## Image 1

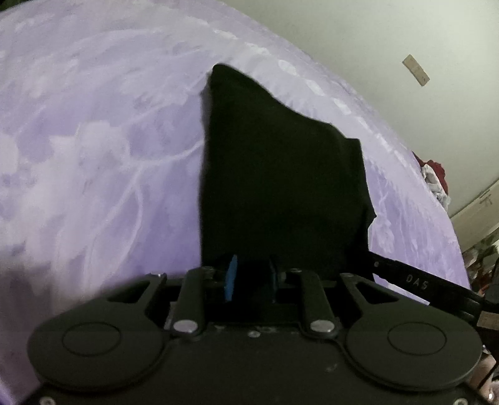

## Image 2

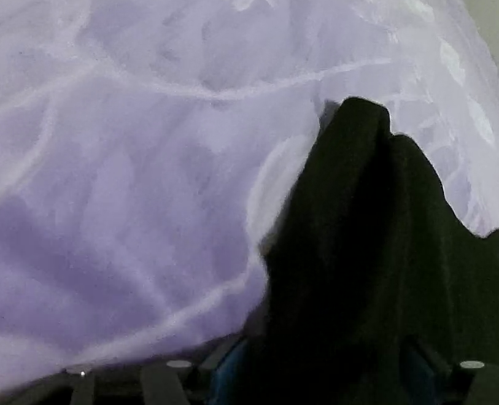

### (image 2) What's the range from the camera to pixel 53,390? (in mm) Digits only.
84

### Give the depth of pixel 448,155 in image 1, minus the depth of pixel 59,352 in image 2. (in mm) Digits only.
1362

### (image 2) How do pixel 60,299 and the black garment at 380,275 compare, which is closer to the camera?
pixel 60,299

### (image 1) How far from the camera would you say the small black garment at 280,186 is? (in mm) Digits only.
202

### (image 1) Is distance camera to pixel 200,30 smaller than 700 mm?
Yes

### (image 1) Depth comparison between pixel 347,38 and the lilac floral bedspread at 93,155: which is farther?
pixel 347,38

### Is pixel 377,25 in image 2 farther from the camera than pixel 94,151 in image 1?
Yes

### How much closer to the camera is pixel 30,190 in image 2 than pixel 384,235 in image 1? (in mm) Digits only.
199

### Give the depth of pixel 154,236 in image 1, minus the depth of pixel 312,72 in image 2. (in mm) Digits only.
-123

